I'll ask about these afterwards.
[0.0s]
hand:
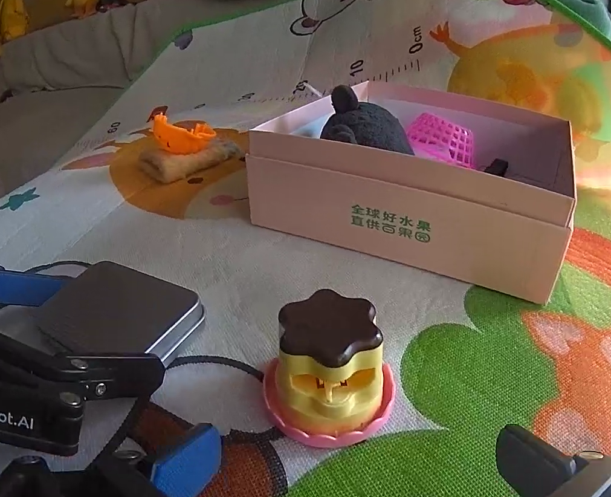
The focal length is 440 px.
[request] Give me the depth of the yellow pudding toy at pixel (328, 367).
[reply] 0.148 m.
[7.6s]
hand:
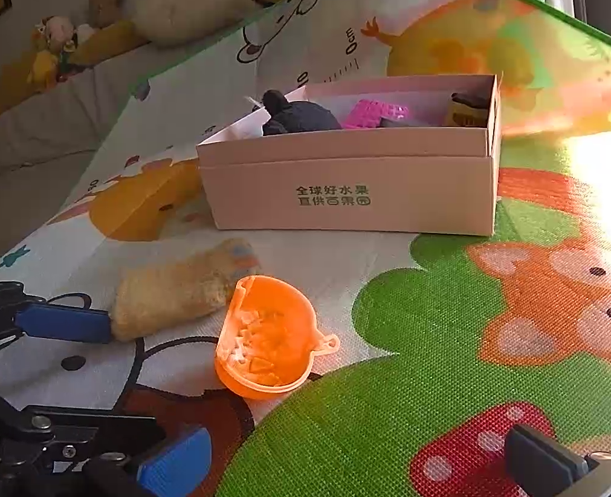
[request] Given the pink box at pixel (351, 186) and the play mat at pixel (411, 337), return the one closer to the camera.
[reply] The play mat.
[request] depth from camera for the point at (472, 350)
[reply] 0.181 m.
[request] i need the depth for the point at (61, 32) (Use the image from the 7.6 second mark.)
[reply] 1.410 m.
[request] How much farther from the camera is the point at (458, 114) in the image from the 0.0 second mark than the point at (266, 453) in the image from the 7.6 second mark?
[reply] 0.230 m.
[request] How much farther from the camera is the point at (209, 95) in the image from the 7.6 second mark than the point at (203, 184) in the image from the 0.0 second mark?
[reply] 0.453 m.
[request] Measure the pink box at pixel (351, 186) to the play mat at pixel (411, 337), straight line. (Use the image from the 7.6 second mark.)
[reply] 0.112 m.
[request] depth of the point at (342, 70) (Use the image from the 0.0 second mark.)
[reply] 0.647 m.
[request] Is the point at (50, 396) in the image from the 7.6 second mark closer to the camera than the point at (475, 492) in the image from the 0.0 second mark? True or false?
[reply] False.
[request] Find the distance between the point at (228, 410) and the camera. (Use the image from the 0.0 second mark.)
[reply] 0.181 m.
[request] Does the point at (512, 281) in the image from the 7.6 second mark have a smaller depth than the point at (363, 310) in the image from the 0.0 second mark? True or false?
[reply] False.
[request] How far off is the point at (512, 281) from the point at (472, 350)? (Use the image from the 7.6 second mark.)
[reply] 0.057 m.
